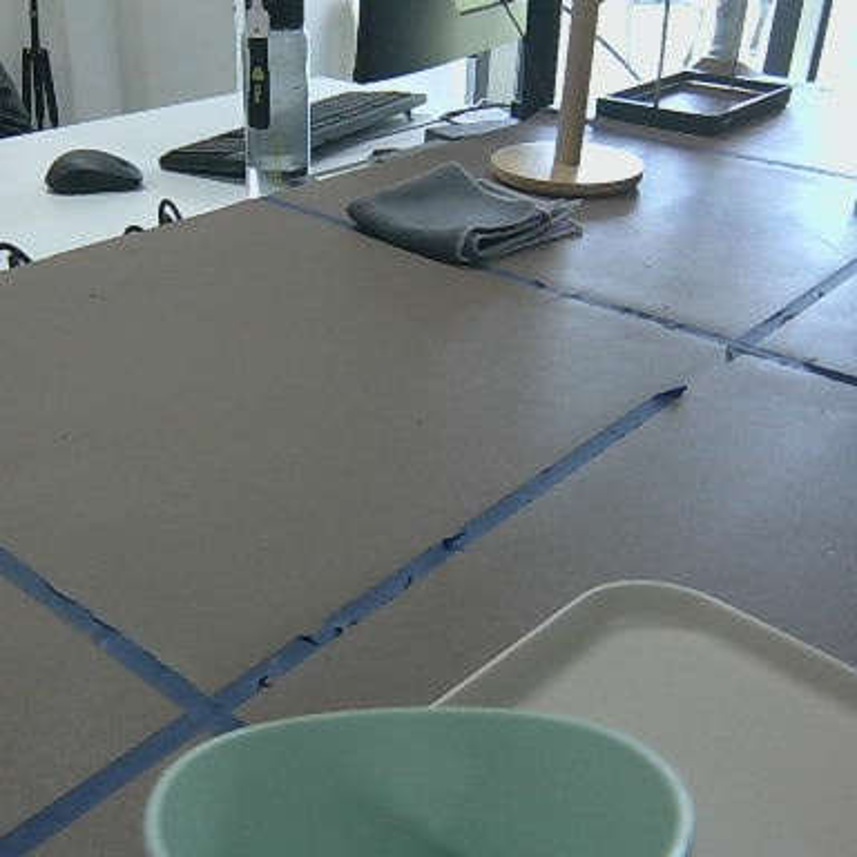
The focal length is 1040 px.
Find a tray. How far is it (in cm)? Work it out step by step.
Position in the image: (692, 101)
Edges: (608, 94), (777, 111)
Span in the image = sqrt((777 - 608)^2 + (111 - 94)^2) = 170 px
Physical span: about 18.6 cm
Distance from the camera = focal length * physical span / span in the image = 1040 * 18.6 / 170 = 113.8 cm
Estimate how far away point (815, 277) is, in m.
0.681
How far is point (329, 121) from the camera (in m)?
1.366
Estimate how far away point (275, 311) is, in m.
0.626
